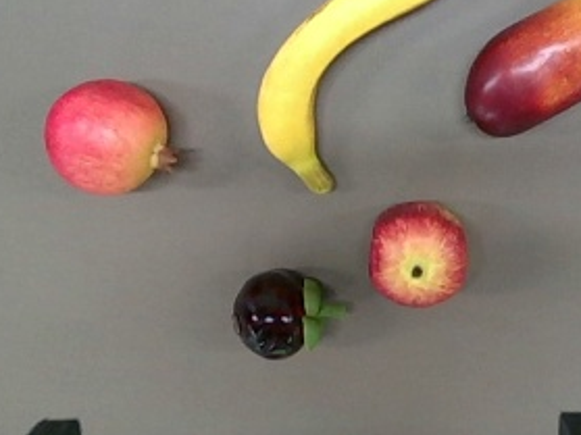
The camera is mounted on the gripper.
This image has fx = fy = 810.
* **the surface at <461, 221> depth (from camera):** 579mm.
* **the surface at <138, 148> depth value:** 553mm.
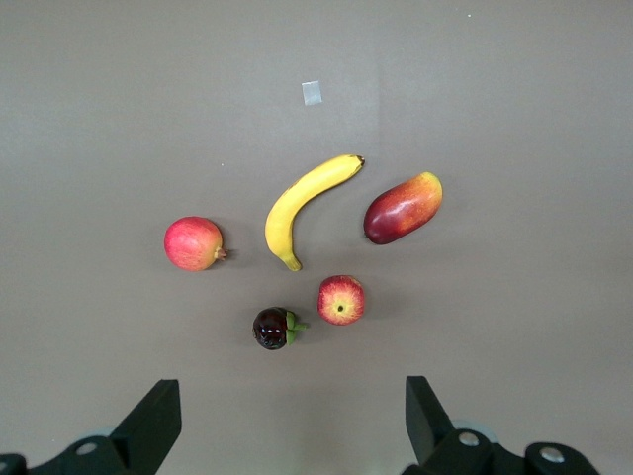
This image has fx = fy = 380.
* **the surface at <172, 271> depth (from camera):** 600mm.
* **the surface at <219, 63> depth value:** 526mm.
